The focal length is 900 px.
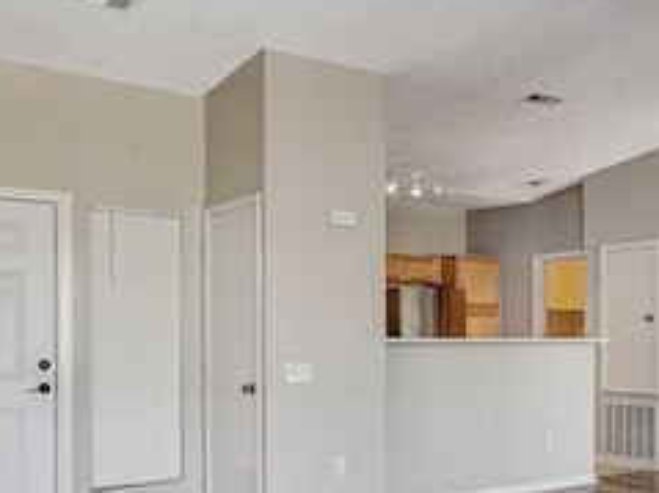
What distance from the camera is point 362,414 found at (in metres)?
5.55

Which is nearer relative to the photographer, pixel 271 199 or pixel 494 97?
pixel 271 199

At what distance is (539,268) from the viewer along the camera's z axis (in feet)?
31.8

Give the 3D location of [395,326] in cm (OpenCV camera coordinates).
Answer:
(73, 87, 967)

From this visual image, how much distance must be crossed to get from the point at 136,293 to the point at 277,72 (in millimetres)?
1631

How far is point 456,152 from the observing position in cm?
776

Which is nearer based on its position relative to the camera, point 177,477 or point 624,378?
point 177,477

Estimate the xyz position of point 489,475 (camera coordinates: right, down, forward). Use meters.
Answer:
(1.17, 1.69, 6.40)

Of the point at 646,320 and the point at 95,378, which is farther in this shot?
the point at 646,320

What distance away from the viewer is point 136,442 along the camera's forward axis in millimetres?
5779

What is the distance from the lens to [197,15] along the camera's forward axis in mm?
5047

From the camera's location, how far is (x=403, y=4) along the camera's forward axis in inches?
192

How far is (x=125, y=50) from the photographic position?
5.49 meters

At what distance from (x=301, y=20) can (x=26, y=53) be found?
1570mm

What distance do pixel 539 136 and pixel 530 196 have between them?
7.41 ft

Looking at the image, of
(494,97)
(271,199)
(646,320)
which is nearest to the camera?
(271,199)

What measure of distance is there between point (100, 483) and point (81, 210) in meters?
1.63

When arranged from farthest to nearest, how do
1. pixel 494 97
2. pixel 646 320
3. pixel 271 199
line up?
pixel 646 320
pixel 494 97
pixel 271 199

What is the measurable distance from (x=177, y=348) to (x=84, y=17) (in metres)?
2.05

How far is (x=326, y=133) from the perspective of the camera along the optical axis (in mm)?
5563

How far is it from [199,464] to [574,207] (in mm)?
5134

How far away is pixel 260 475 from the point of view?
525 centimetres

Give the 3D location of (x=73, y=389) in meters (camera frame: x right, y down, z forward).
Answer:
(-1.47, 0.86, 5.60)
